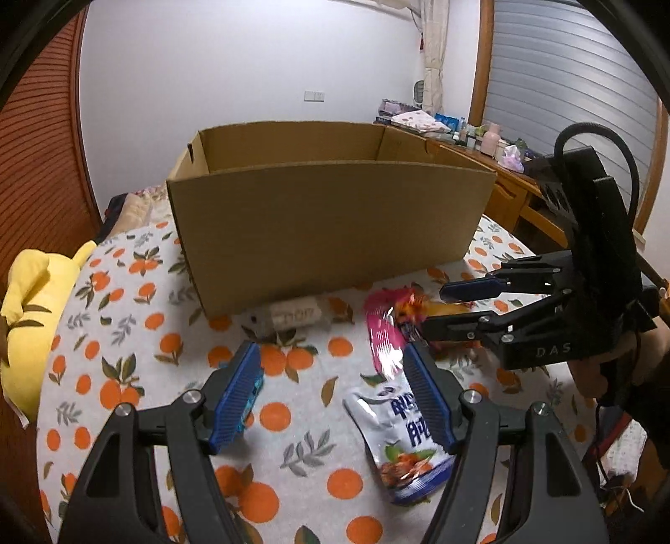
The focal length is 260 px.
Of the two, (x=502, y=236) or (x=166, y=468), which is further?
(x=502, y=236)

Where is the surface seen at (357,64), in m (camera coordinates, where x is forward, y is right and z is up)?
(1.589, 0.207, 1.772)

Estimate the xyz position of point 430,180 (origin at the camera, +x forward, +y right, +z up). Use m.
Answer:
(0.190, 0.080, 0.080)

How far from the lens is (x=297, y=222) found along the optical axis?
0.561 ft

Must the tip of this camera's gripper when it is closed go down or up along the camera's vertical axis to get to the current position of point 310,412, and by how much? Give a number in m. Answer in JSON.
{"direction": "down", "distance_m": 0.053}

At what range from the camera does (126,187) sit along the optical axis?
57.21 inches

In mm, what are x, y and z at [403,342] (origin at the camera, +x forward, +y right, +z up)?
(194, 55, -52)

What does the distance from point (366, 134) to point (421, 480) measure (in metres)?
0.441

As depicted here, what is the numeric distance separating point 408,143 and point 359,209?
0.237 m

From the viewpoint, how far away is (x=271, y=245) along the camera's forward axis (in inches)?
6.90

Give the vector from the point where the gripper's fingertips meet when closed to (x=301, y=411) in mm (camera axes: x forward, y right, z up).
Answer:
(19, -20, -52)

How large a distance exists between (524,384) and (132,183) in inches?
91.87

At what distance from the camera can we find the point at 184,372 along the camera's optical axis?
15.8cm

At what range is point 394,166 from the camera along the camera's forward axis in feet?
0.552

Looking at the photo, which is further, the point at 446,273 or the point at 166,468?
the point at 446,273

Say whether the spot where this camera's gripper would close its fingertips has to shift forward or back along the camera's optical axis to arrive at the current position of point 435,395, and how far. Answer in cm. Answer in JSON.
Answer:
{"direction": "back", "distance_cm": 5.3}

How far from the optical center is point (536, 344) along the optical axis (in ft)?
0.313

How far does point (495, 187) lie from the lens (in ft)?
3.816

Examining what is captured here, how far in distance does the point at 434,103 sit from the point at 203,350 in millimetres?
2255

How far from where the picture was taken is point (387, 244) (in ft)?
0.735

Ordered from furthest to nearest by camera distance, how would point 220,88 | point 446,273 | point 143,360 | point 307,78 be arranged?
point 307,78 > point 220,88 > point 446,273 > point 143,360

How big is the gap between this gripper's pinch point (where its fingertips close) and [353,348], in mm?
67

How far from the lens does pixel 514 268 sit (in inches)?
7.44

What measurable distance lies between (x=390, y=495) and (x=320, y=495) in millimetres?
40

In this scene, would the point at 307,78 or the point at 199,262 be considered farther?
the point at 307,78

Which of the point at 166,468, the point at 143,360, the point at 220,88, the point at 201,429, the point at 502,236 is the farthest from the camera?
the point at 220,88

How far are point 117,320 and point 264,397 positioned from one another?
0.544 feet
